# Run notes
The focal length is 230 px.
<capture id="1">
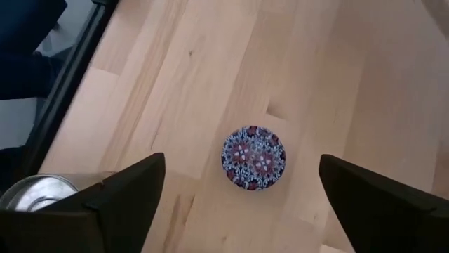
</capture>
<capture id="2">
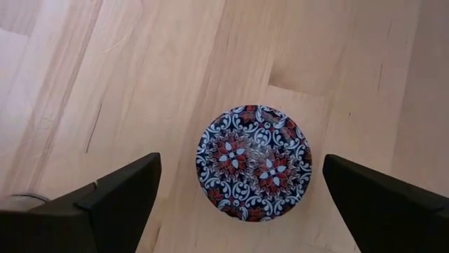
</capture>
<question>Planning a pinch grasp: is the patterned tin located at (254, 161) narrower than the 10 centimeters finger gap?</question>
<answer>yes</answer>
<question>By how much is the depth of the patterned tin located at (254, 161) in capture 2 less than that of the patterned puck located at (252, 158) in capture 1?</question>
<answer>9.8 centimeters</answer>
